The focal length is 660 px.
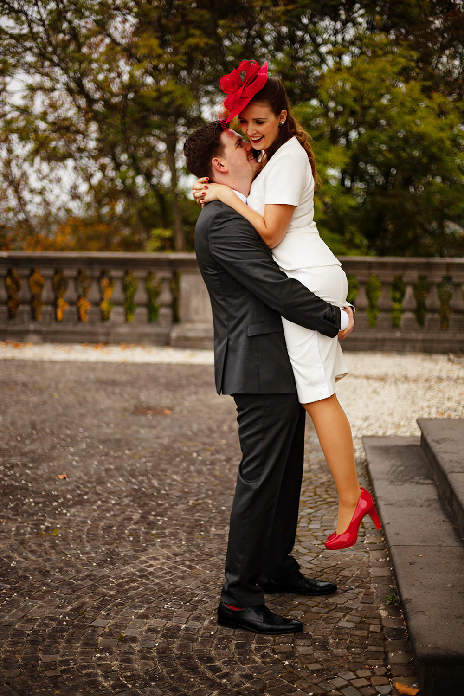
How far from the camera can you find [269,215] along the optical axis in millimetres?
2574

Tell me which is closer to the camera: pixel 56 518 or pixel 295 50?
pixel 56 518

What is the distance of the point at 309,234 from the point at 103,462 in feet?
9.06

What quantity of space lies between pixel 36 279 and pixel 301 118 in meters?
5.77

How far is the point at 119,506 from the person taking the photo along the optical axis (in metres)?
4.03

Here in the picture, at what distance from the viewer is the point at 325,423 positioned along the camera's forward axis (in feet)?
8.97

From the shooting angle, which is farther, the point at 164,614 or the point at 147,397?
the point at 147,397

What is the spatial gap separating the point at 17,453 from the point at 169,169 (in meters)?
9.60

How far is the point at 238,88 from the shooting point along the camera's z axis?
262cm

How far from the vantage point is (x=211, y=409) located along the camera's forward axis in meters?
6.42

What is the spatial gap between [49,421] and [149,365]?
113 inches

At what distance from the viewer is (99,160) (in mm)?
13195

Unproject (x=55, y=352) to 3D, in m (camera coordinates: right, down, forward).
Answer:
(-2.59, 0.06, 9.67)

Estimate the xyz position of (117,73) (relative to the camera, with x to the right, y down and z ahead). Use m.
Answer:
(-2.11, -5.04, 12.10)

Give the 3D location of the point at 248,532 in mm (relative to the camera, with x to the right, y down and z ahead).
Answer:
(68, 742, 2652)

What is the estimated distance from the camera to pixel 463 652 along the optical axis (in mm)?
2270

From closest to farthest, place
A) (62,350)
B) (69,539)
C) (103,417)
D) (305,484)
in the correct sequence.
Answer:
(69,539), (305,484), (103,417), (62,350)

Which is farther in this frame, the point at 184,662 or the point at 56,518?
the point at 56,518

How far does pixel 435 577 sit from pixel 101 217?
473 inches

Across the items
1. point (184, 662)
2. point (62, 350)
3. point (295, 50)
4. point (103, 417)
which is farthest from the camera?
point (295, 50)

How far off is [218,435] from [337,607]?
2735mm

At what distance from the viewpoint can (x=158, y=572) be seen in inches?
126

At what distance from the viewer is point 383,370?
8.45 m
